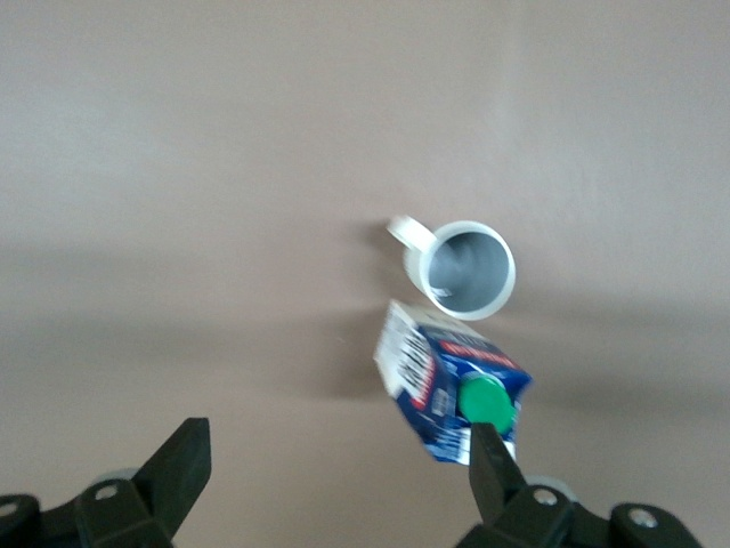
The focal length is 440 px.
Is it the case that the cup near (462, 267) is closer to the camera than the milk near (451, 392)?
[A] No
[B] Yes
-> A
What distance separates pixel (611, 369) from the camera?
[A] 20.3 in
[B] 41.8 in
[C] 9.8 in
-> A
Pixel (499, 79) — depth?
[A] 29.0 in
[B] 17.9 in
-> B
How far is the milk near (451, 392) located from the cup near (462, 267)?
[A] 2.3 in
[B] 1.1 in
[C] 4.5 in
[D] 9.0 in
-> D
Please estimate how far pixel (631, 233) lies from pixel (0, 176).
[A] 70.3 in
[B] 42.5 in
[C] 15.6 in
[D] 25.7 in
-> D
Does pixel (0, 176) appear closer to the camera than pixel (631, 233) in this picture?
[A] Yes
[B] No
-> A
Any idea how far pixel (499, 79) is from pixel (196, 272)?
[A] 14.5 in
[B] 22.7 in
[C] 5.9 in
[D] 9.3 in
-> A
